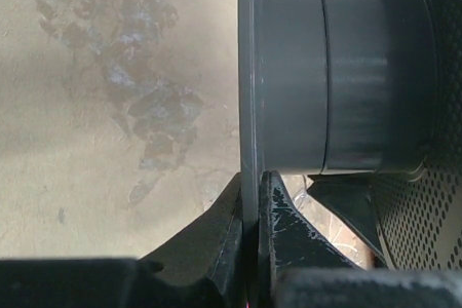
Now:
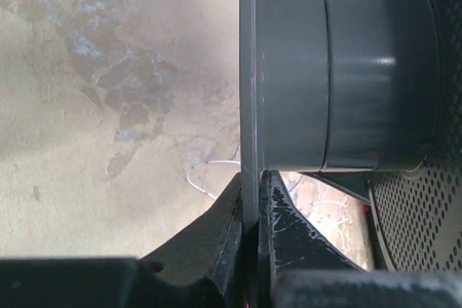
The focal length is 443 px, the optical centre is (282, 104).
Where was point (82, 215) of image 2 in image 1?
[102, 240]
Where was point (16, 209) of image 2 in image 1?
[41, 231]
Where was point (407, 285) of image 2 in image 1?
on the gripper
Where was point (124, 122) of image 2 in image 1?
[149, 151]
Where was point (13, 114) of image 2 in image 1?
[48, 136]
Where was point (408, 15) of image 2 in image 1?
moved
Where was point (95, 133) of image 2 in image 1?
[122, 160]
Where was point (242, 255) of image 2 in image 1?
on the gripper
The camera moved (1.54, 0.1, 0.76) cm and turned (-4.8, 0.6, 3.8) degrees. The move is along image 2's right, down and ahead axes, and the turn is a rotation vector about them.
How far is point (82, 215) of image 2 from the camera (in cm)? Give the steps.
Same point in image 1: (102, 240)
Lens distortion: small
Corrected for the turn = (102, 240) rotated by (4.8, -0.6, -3.8) degrees = (109, 212)
Shift in x = 109 - 82 = 27 px
Pixels from centre = 109 - 282 = -173 px
Depth = (focal length · move right - pixels from centre · move ahead) / shift = (443 · 1.54 - (-173) · 0.76) / 27 = (682.22 - (-131.48)) / 27 = 813.7 / 27 = 30.1 cm
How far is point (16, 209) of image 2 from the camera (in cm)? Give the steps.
Same point in image 1: (41, 231)
Lens distortion: small
Corrected for the turn = (41, 231) rotated by (4.8, -0.6, -3.8) degrees = (48, 208)
Shift in x = 48 - 16 = 32 px
Pixels from centre = 48 - 282 = -234 px
Depth = (focal length · move right - pixels from centre · move ahead) / shift = (443 · 1.54 - (-234) · 0.76) / 32 = (682.22 - (-177.84)) / 32 = 860.06 / 32 = 26.9 cm
